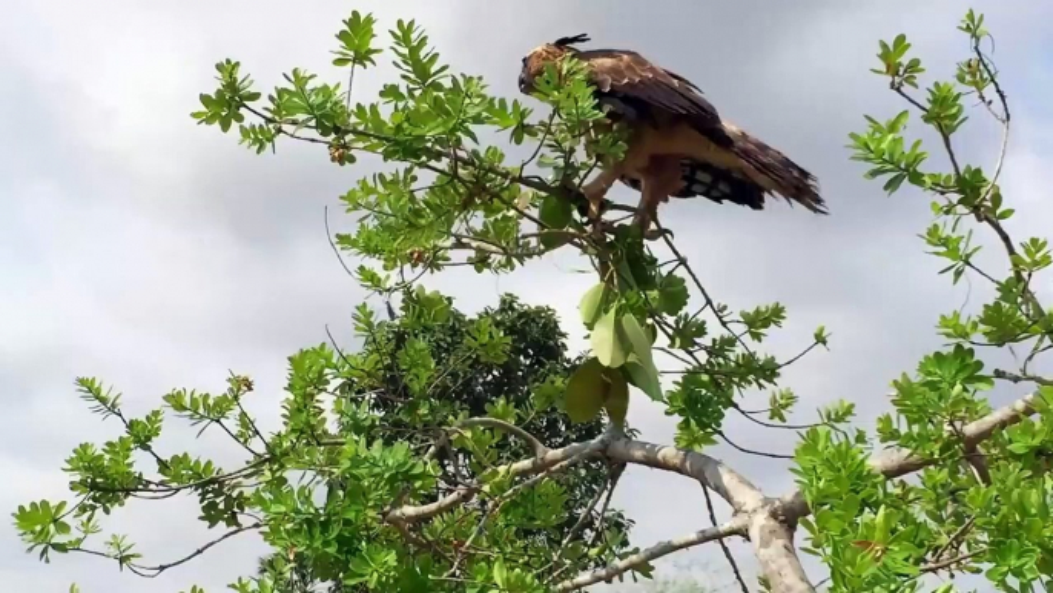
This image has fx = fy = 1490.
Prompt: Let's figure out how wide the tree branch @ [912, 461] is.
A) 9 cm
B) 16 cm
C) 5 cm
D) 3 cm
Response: C

